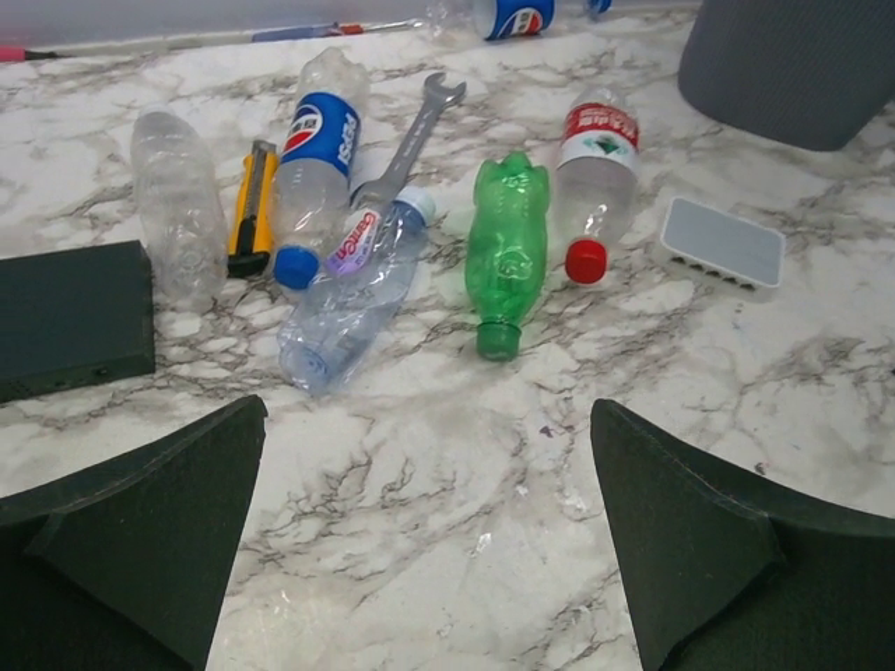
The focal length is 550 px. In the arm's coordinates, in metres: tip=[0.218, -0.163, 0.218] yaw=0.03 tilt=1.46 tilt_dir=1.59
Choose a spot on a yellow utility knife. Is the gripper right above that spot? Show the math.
Yellow utility knife: pixel (253, 238)
Going straight down, the gripper lands at: (401, 567)
Gap right in the image ≈ -0.125 m
Gap up in the image ≈ 0.229 m
Image right, in the arm's axes = (cos(yaw), sin(yaw)) = (cos(0.03), sin(0.03)) = (1.000, 0.030)
Image up, in the arm's axes = (-sin(yaw), cos(yaw)) = (-0.030, 1.000)
Move = gap right × image right + gap up × image up = -0.125 × (1.000, 0.030) + 0.229 × (-0.030, 1.000) = (-0.132, 0.225) m
Target = tip + move = (0.218, -0.163) + (-0.132, 0.225) = (0.086, 0.062) m
Distance to move = √((-0.132)² + 0.225²) = 0.261 m
Lined up (within 0.02 m)? 0.261 ≥ 0.02, so no
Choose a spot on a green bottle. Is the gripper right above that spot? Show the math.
Green bottle: pixel (508, 236)
Going straight down, the gripper lands at: (401, 567)
Gap right in the image ≈ 0.063 m
Gap up in the image ≈ 0.213 m
Image right, in the arm's axes = (cos(yaw), sin(yaw)) = (cos(0.03), sin(0.03)) = (1.000, 0.030)
Image up, in the arm's axes = (-sin(yaw), cos(yaw)) = (-0.030, 1.000)
Move = gap right × image right + gap up × image up = 0.063 × (1.000, 0.030) + 0.213 × (-0.030, 1.000) = (0.057, 0.215) m
Target = tip + move = (0.218, -0.163) + (0.057, 0.215) = (0.275, 0.052) m
Distance to move = √(0.057² + 0.215²) = 0.222 m
Lined up (within 0.02 m)? 0.222 ≥ 0.02, so no
